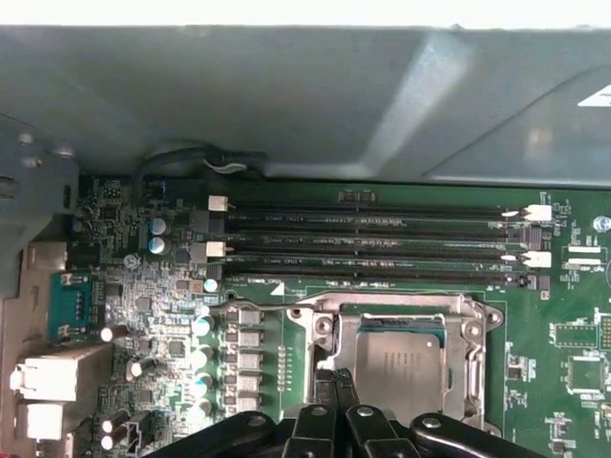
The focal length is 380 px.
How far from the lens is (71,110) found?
0.104 m

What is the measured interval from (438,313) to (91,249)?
0.555 ft

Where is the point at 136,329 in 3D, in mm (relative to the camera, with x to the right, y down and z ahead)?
(-83, 47, 184)

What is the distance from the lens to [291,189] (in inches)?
7.26

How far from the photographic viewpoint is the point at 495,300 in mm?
181

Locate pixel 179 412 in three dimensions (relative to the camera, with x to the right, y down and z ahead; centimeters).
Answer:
(-6.1, 8.7, 18.3)

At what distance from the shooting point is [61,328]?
0.178 metres

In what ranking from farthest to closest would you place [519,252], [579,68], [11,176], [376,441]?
[519,252] → [11,176] → [376,441] → [579,68]

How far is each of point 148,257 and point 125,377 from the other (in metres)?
0.060

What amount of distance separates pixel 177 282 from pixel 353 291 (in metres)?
0.086

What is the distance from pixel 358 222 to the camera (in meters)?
0.181

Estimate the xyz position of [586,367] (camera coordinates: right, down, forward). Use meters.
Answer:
(0.134, 0.064, 0.179)

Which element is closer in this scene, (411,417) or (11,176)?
(11,176)

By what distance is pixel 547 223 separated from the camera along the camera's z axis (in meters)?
0.181

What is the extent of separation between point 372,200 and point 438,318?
0.063 m

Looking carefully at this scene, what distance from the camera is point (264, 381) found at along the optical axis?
182 mm

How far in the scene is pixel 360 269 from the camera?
0.593ft

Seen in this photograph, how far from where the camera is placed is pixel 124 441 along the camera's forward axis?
175 mm

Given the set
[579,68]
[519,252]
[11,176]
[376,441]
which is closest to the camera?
[579,68]

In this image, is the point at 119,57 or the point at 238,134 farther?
the point at 238,134

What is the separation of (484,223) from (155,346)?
170 millimetres

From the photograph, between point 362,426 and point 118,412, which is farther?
point 118,412

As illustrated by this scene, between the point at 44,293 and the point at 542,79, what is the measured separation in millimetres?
200
